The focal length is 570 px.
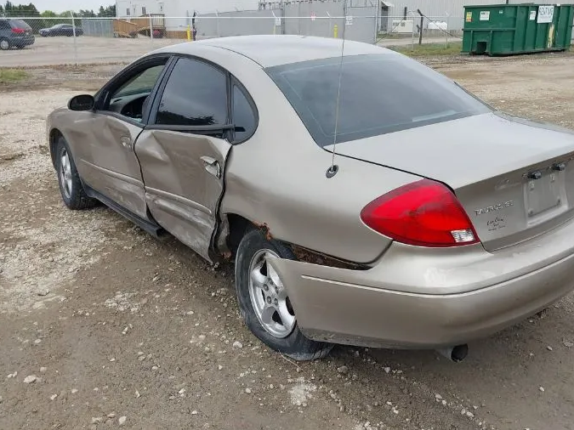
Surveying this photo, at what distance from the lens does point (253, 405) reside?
2723 mm

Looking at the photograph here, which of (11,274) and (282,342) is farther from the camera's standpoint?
(11,274)

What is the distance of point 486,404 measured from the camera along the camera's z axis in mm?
2677

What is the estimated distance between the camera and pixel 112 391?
2.85 meters

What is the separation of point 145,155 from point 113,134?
592 mm

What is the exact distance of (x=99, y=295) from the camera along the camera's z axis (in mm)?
3813

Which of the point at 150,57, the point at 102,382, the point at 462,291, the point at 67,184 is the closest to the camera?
the point at 462,291

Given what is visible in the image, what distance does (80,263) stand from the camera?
4.33 metres

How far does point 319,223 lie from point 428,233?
48 centimetres

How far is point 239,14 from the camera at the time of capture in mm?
36914

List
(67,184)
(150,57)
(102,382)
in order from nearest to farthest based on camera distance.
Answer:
1. (102,382)
2. (150,57)
3. (67,184)

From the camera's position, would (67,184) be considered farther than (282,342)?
Yes

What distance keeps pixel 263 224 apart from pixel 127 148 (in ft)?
5.60

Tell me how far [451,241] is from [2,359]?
8.07 feet

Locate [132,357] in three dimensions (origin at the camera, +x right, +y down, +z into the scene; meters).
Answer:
(-0.84, 0.77, 3.12)

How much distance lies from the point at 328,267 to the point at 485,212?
2.33ft

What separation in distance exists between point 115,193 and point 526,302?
3188 millimetres

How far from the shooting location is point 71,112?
5.03m

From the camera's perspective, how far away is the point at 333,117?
289cm

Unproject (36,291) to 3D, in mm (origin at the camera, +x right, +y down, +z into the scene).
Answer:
(-1693, 520, 3897)

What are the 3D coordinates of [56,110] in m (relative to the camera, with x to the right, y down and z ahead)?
(-2.21, -1.00, 5.45)

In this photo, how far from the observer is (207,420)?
8.65 ft

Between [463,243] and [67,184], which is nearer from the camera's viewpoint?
[463,243]
